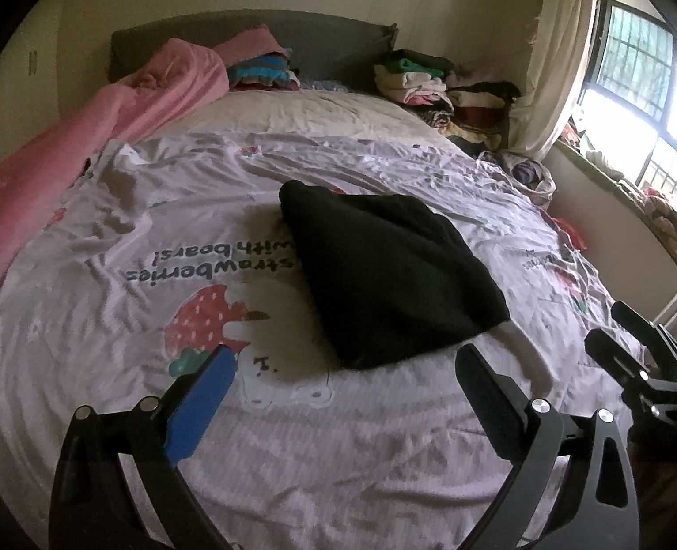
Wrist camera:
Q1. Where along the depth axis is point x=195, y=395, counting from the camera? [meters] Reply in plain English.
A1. Along the camera's viewing axis, point x=195, y=395 is 0.075 m out.

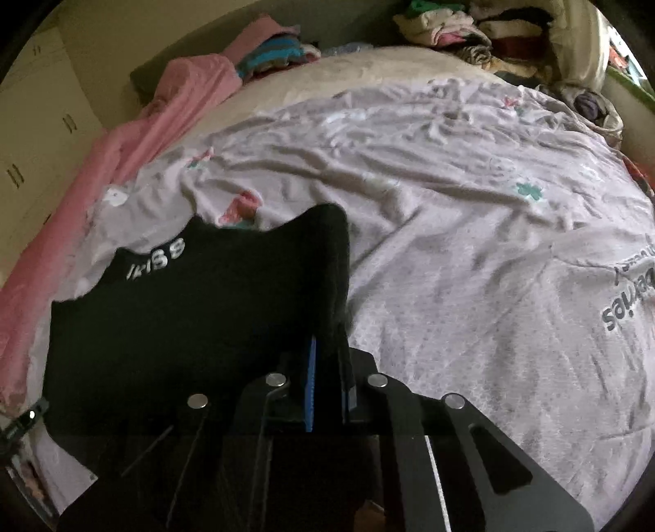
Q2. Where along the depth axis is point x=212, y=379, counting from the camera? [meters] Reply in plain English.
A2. Along the camera's viewing axis, point x=212, y=379 is 0.122 m out.

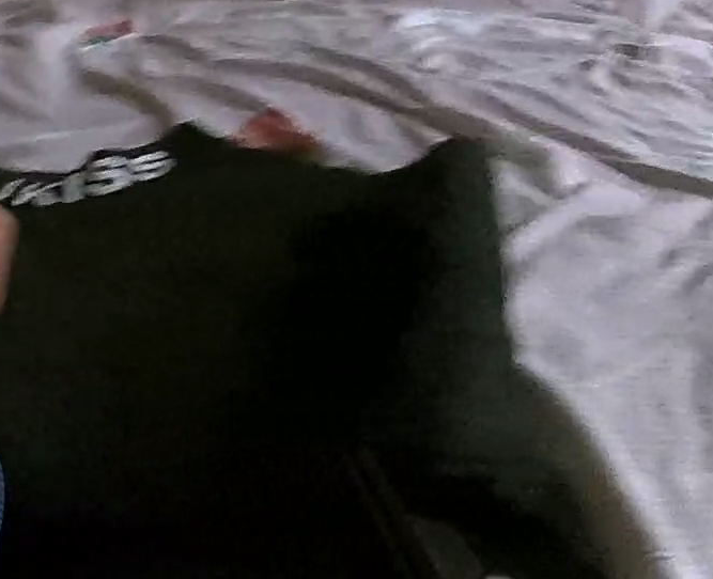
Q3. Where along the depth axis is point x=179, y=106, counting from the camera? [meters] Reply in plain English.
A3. Along the camera's viewing axis, point x=179, y=106 is 0.380 m out.

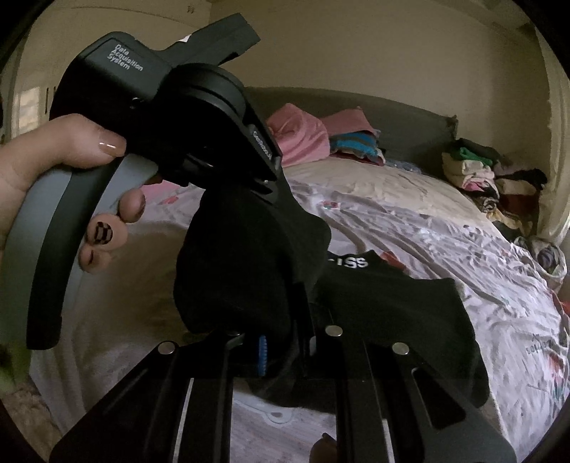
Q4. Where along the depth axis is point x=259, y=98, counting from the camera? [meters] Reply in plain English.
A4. Along the camera's viewing axis, point x=259, y=98 is 1.918 m out.

